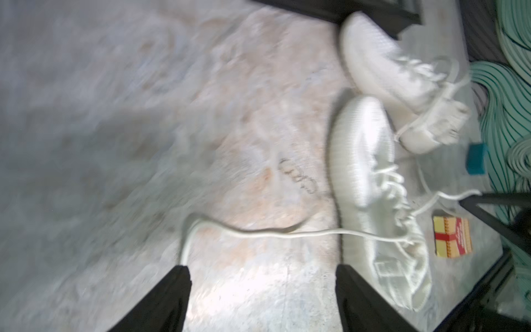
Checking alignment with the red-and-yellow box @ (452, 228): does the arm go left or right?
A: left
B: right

B: right

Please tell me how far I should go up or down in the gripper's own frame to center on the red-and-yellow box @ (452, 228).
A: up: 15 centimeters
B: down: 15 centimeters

B: down: 15 centimeters

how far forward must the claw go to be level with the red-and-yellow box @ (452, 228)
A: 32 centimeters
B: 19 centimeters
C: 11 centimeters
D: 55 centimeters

B: 19 centimeters

